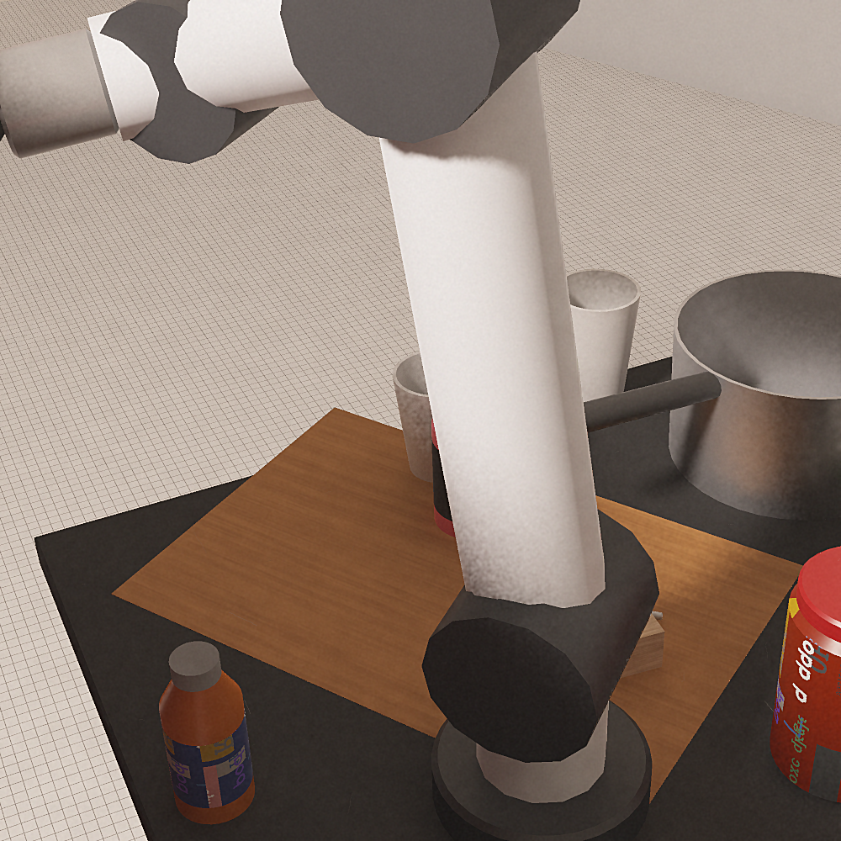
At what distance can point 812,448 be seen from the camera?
3.731 ft

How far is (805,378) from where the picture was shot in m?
1.323

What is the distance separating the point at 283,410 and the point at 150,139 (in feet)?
6.826

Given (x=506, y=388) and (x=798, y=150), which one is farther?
(x=798, y=150)

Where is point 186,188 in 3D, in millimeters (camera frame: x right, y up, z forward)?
(-607, 600, 3908)

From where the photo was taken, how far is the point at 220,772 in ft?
3.023

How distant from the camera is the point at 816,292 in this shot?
4.191 feet

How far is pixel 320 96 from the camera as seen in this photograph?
68.2 centimetres

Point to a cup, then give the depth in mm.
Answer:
(603, 328), 1246 mm

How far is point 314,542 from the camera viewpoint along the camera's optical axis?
117.4 centimetres

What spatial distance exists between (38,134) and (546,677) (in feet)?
1.504

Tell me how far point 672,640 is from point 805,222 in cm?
275.4

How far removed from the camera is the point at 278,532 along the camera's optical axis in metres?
1.185

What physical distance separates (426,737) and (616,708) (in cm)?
12.8

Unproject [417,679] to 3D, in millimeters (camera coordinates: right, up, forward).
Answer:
(-2, -179, 1045)

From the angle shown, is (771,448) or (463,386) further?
(771,448)

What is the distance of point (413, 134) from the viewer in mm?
671

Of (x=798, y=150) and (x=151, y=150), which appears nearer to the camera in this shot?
(x=151, y=150)
